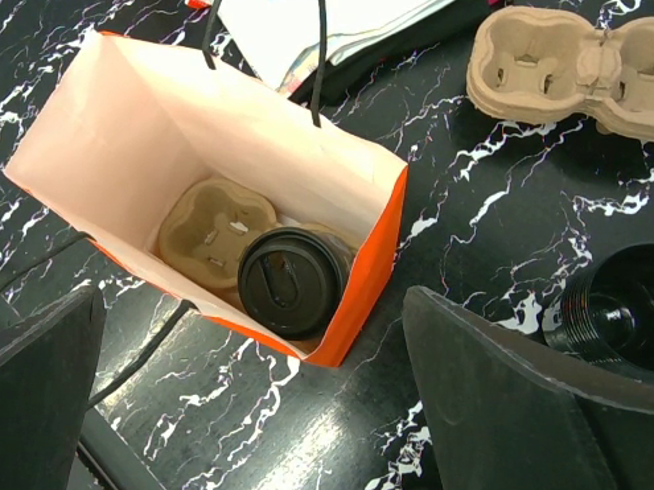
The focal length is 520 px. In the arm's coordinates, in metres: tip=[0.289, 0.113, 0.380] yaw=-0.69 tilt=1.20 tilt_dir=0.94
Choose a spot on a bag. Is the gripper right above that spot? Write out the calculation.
Bag: at (140, 122)
Going straight down, the gripper lands at: (325, 373)
Offset right in the picture ~ -0.119 m
Offset up in the picture ~ 0.175 m
Picture right, in the arm's axes = (cos(yaw), sin(yaw)) = (cos(-0.69), sin(-0.69)) = (0.771, -0.637)
Picture up, in the arm's axes = (-sin(yaw), cos(yaw)) = (0.637, 0.771)
Move = offset right * picture right + offset up * picture up = -0.119 * (0.771, -0.637) + 0.175 * (0.637, 0.771) = (0.020, 0.211) m
Target = tip + move = (0.289, 0.113) + (0.020, 0.211) = (0.309, 0.324) m
Length of the move = sqrt(0.020**2 + 0.211**2) = 0.212 m
Lined up (within 0.02 m)? 0.212 >= 0.02, so no
